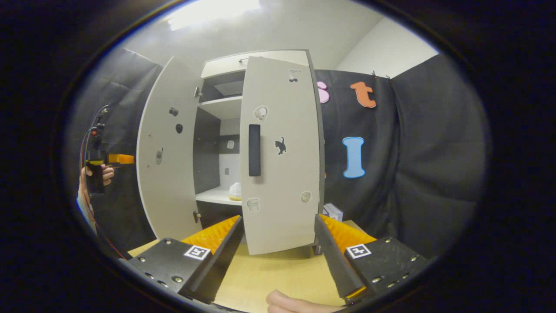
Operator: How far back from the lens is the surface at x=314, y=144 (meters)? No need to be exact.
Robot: 0.45m
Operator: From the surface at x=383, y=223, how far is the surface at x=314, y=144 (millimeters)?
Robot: 1134mm
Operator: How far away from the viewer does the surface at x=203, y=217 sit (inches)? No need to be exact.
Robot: 21in
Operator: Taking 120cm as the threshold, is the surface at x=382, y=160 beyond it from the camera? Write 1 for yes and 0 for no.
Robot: 0
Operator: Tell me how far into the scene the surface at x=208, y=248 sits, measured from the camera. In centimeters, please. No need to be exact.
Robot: 7cm
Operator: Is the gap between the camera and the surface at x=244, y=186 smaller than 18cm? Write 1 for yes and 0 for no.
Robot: 0
